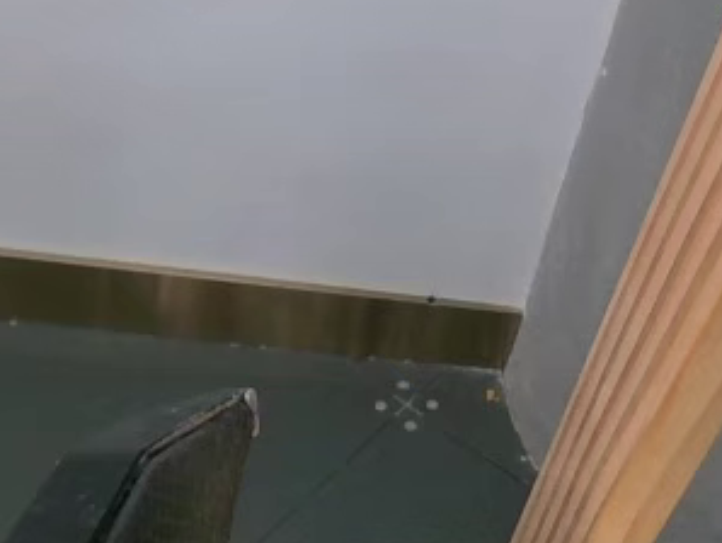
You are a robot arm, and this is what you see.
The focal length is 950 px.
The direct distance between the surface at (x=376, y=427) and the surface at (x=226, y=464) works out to 1.029 metres.
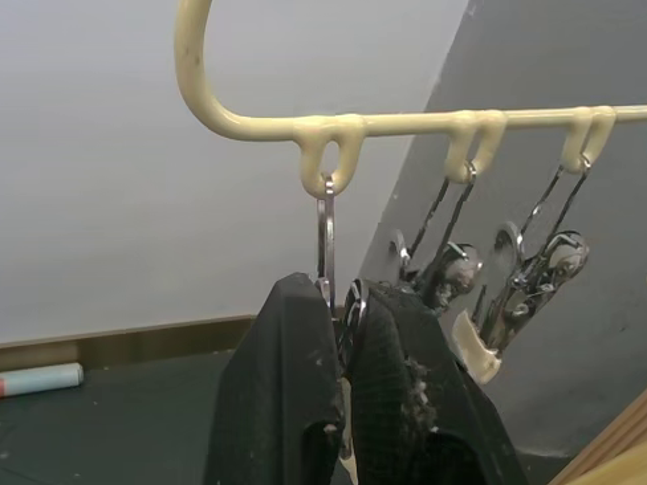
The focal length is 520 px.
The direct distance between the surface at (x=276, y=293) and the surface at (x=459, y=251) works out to 0.120 metres.
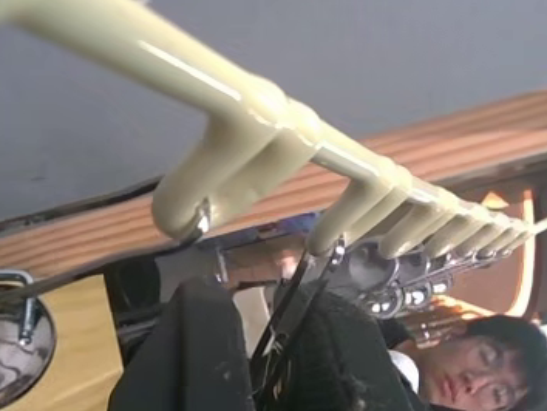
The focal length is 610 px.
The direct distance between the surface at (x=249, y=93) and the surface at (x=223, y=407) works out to 0.035 metres.
